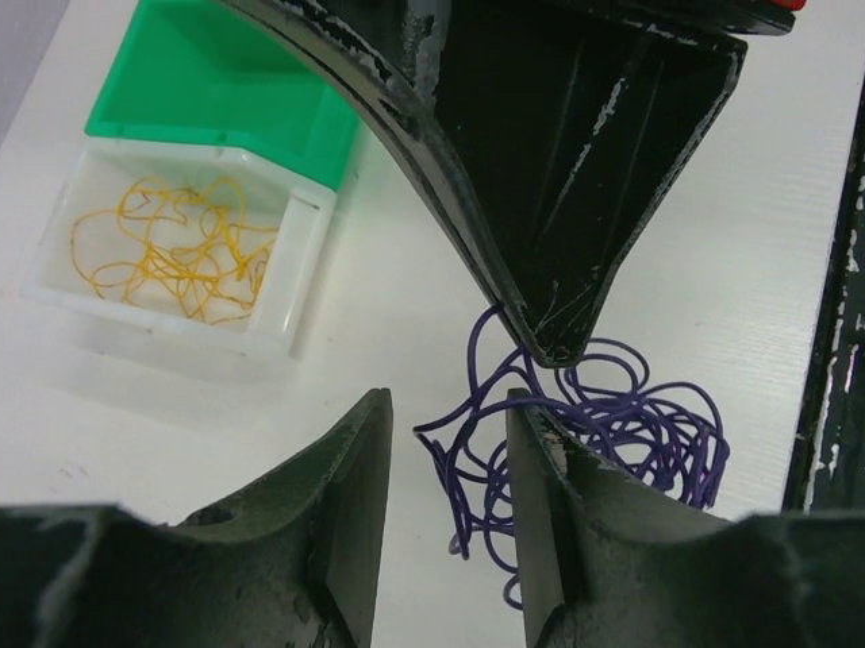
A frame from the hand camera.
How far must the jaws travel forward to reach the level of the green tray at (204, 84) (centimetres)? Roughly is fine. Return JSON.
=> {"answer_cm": 38}
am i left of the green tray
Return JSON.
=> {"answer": false}
